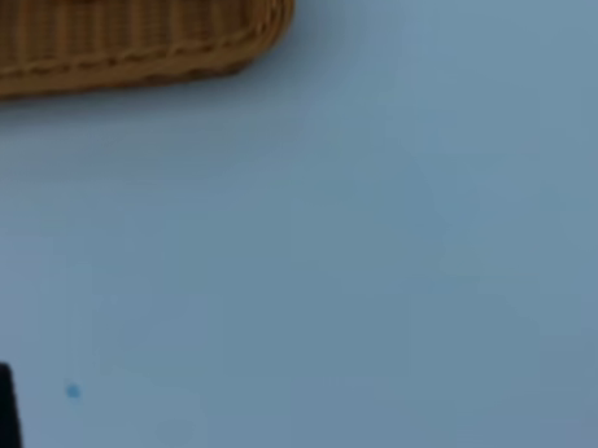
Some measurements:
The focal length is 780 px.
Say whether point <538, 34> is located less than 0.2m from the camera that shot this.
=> no
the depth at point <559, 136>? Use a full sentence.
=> Point <559, 136> sits 0.464m from the camera.
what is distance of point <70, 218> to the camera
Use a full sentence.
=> Seen from the camera, point <70, 218> lies at a depth of 0.470m.
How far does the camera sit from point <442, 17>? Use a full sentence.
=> In this image, the depth of point <442, 17> is roughly 0.499m.
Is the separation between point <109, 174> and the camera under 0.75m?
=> yes
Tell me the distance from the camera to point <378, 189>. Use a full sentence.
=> By my estimate, point <378, 189> is 0.461m from the camera.
